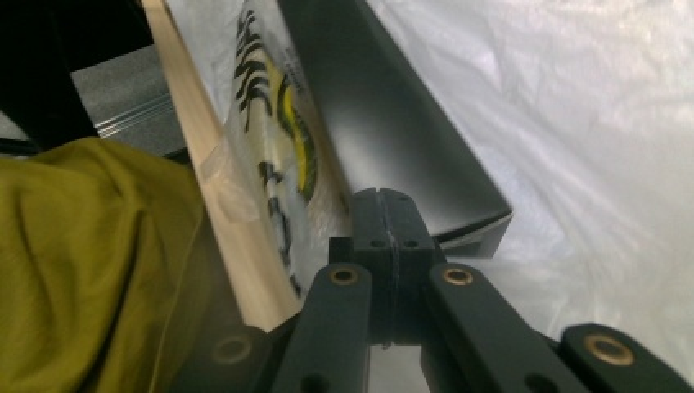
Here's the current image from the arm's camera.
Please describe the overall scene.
A dark gripper points towards a long black box-like object resting by crinkled white, translucent sheeting. Beside it lies clear plastic packaging with black and yellow printing, next to a strip of light wood. Mustard-coloured fabric is visible on the left.

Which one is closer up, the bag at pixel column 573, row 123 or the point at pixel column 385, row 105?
the point at pixel column 385, row 105

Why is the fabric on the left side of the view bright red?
The fabric on the left is not red; it is a mustard or olive yellow.

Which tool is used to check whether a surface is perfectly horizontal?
A spirit level

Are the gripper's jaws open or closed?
Closed

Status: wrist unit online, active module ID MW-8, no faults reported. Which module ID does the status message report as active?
The active module ID is MW-8.

